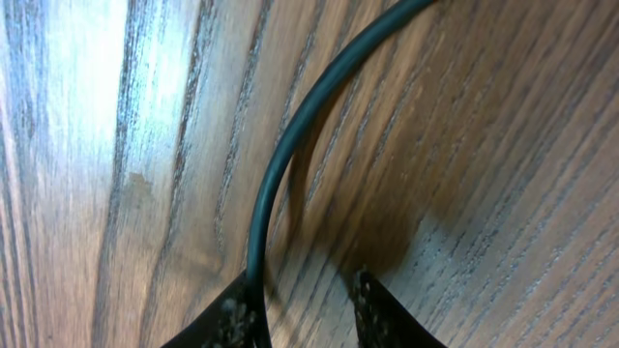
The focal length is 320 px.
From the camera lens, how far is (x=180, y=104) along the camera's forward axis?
0.077 meters

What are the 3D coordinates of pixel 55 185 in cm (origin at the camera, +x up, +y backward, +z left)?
(-0.3, -8.8, 7.3)

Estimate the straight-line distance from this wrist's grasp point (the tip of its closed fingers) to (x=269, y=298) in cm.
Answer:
1.5

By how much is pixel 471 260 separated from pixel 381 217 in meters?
0.030

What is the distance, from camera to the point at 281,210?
3.41 inches

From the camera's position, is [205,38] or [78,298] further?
[78,298]

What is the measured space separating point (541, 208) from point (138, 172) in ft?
0.353

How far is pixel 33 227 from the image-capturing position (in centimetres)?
9.5

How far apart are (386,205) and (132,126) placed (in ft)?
0.226

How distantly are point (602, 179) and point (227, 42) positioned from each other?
97 millimetres

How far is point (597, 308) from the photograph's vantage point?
94 millimetres

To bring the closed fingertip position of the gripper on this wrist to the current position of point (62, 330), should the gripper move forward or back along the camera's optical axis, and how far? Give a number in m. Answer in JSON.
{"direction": "forward", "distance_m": 0.018}

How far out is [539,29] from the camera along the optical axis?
65 mm

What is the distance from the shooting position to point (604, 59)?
0.067 meters

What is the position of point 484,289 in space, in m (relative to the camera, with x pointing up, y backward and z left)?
(-0.034, -0.093, -0.052)

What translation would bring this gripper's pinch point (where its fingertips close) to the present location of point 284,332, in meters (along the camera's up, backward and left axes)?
(-0.020, -0.011, 0.008)

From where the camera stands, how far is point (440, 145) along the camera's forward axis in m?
0.076

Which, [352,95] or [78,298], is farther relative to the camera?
[78,298]

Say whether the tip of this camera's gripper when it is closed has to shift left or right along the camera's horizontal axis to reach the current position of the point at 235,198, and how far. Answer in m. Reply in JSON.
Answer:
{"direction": "left", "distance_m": 0.020}

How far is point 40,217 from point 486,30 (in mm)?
129

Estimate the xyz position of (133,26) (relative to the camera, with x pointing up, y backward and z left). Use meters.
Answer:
(0.033, -0.070, 0.040)

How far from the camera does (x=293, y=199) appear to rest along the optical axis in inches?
3.35

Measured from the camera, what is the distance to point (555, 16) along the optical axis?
6.4 centimetres

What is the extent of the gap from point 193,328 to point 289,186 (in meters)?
0.039

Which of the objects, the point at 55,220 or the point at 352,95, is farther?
the point at 55,220
